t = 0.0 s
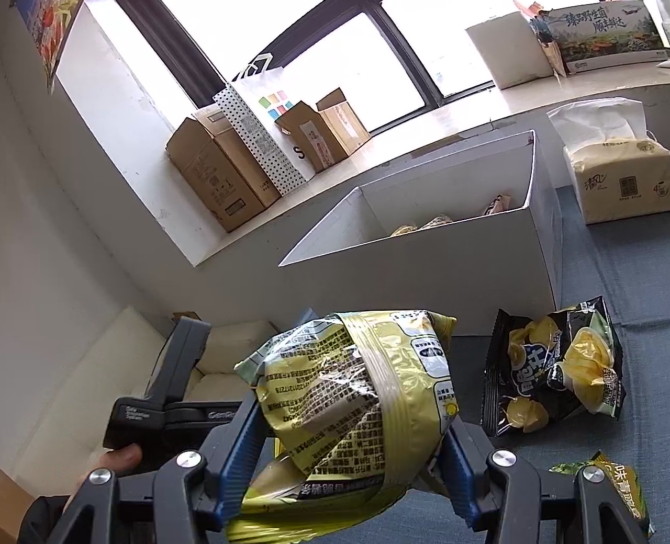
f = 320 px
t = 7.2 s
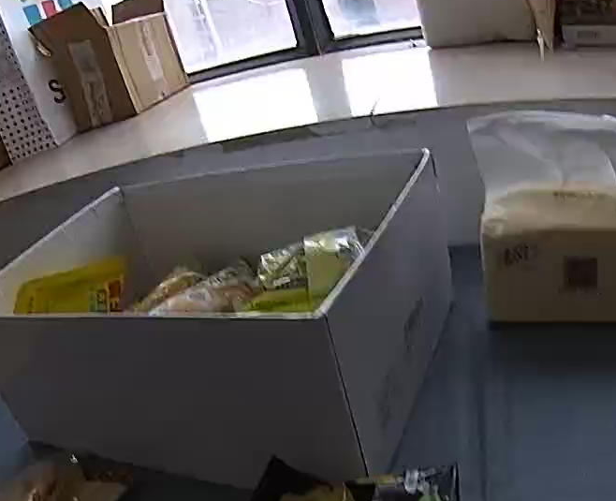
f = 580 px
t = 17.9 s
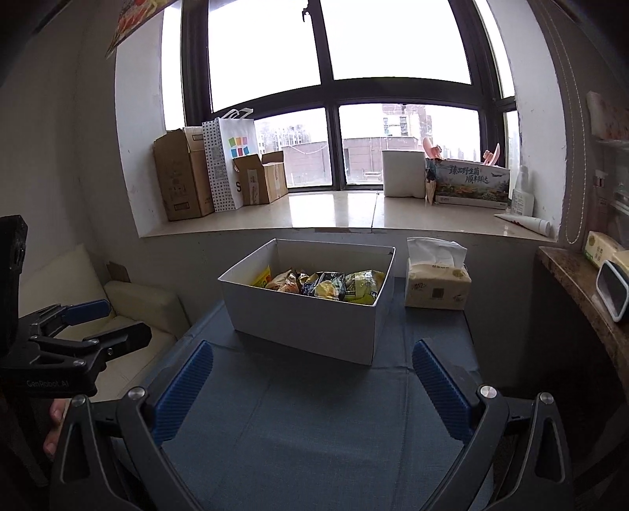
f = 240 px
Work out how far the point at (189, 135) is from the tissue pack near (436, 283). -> Approximately 99.4 centimeters
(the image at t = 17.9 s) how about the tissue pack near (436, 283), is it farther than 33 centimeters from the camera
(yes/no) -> Yes
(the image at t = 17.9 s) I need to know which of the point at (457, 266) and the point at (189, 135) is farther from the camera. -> The point at (189, 135)
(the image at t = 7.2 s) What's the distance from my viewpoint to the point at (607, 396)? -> Approximately 30.5 centimeters
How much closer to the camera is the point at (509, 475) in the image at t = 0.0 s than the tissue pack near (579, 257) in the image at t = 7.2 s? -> 29.0 centimeters
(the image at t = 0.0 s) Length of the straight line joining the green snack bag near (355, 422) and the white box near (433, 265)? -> Approximately 19.4 centimeters
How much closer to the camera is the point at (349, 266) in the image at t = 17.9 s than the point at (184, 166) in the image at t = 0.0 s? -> 44.0 centimeters
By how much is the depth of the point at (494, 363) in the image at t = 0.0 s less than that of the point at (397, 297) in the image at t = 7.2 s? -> 8.5 centimeters
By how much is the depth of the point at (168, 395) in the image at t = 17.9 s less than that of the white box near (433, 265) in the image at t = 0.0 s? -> 18.8 centimeters
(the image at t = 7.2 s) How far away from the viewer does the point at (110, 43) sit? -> Approximately 84.2 centimeters
